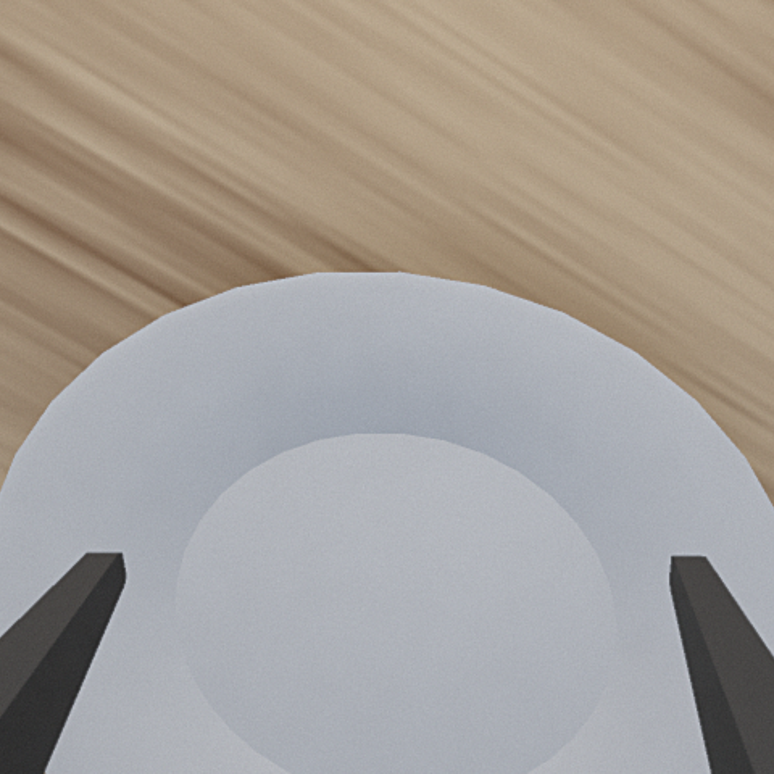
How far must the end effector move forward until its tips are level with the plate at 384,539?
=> roughly 8.4 centimetres
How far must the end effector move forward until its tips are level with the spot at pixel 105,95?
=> roughly 9.6 centimetres
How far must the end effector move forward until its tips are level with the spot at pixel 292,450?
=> roughly 8.6 centimetres
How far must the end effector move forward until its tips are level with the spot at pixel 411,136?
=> roughly 9.3 centimetres
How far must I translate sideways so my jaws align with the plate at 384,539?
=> left 1.1 centimetres
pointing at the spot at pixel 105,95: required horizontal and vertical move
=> left 6.5 centimetres, up 4.5 centimetres
